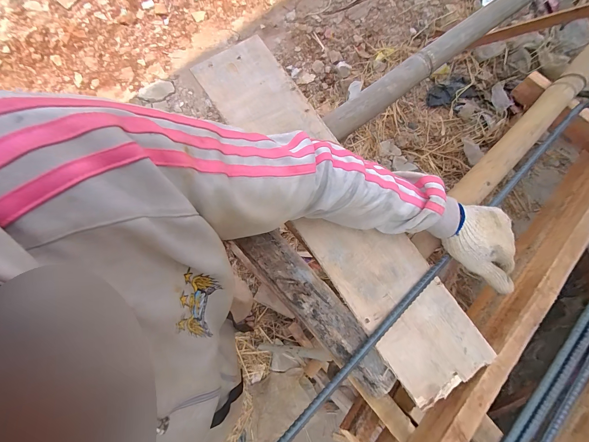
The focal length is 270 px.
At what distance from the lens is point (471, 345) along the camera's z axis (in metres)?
0.418

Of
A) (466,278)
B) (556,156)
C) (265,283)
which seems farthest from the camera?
(556,156)

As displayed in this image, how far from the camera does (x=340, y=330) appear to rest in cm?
42.0

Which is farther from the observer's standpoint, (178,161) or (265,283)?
(265,283)

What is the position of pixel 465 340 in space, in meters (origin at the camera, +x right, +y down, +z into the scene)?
(0.262, 0.183, 0.420)

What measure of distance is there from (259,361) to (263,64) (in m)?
1.275

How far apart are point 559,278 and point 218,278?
0.551m

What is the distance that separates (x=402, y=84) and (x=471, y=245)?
36.7 cm

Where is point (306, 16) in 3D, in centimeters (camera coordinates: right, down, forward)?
(9.5, -155.1, 208.4)

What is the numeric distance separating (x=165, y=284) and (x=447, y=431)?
438 millimetres

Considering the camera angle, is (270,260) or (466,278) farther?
(466,278)

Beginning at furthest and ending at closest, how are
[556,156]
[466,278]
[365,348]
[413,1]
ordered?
1. [413,1]
2. [556,156]
3. [466,278]
4. [365,348]

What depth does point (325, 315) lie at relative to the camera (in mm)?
421

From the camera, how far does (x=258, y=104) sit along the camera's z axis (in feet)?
1.729

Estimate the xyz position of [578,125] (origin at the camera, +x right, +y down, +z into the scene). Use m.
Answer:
(0.675, -0.227, 0.653)

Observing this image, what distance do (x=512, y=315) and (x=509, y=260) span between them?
0.101m

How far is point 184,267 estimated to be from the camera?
243 mm

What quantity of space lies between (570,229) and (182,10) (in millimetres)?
2575

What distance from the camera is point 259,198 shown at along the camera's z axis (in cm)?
28.7

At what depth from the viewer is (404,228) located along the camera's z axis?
16.20 inches

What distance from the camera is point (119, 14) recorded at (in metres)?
2.032

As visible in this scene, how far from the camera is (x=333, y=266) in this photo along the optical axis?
44.3 cm

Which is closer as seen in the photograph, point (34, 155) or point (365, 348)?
point (34, 155)
